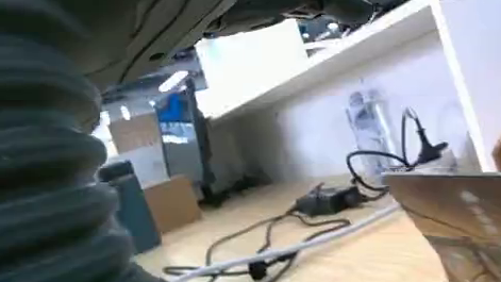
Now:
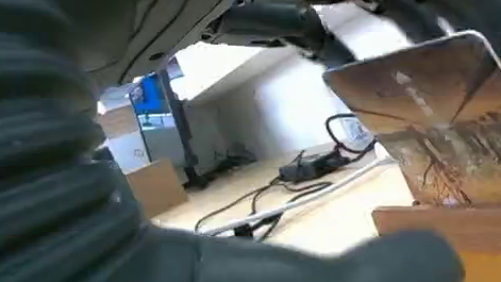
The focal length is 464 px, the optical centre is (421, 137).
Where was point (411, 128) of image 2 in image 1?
[468, 239]
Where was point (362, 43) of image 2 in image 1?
[389, 80]
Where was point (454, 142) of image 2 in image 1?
out of view
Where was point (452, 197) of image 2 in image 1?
out of view
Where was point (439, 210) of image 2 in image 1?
out of view
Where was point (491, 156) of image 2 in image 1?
out of view
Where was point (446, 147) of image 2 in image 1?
out of view
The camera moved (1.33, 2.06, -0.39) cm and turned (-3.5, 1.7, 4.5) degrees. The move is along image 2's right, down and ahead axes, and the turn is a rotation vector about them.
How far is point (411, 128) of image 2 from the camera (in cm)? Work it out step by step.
Same point in image 1: (468, 239)
Lens distortion: small
With the camera's turn undone = (468, 239) rotated by (3.5, -1.7, -4.5) degrees = (460, 206)
Disparity in y = 206 − 128 = 78 px
Pixels from centre = 206 − 137 = 69 px
Depth = (focal length × move down − pixels from centre × move ahead) ÷ disparity = (464 × 2.06 − 69 × (-0.39)) ÷ 78 = (955.84 − (-26.91)) ÷ 78 = 982.75 ÷ 78 = 12.6 cm
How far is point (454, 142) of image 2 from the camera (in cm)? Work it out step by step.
Same point in image 1: out of view, so can't triangulate
Depth by eye ≈ 11.9 cm
